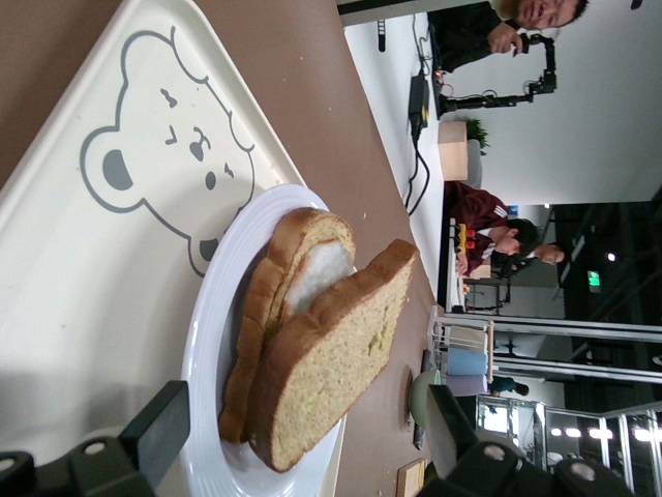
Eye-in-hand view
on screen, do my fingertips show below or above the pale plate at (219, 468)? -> above
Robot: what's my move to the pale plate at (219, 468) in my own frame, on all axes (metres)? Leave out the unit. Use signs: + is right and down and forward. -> (-0.044, 0.041, 0.020)
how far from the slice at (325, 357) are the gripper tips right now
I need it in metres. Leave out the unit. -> 0.053
